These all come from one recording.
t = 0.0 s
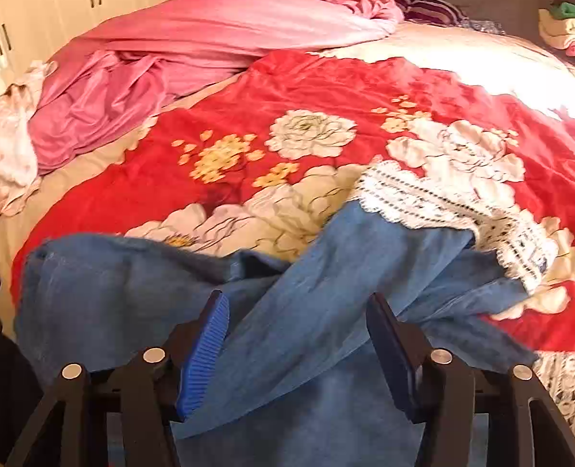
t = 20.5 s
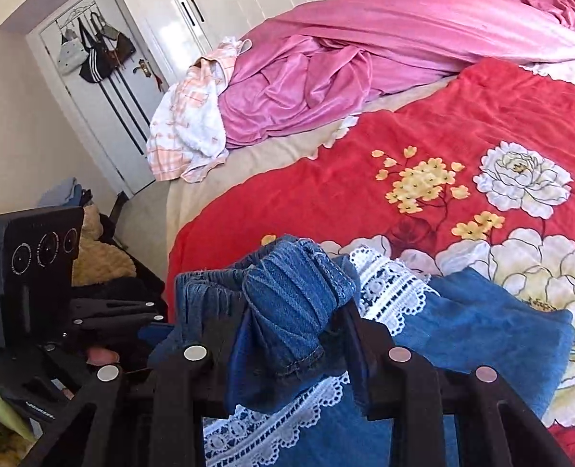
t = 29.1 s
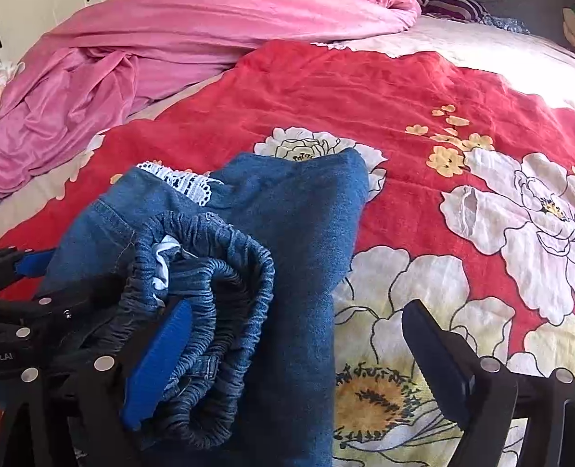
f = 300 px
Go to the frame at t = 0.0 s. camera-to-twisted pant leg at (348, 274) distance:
7.3 in
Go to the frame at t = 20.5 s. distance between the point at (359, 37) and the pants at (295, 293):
25.9 in
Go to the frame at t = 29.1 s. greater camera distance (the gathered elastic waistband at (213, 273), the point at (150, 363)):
the gathered elastic waistband at (213, 273)
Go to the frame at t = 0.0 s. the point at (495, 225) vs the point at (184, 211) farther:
the point at (184, 211)
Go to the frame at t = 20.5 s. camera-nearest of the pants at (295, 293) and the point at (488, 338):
the pants at (295, 293)
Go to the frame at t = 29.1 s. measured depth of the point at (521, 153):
7.7 in
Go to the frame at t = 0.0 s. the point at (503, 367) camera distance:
5.2 in
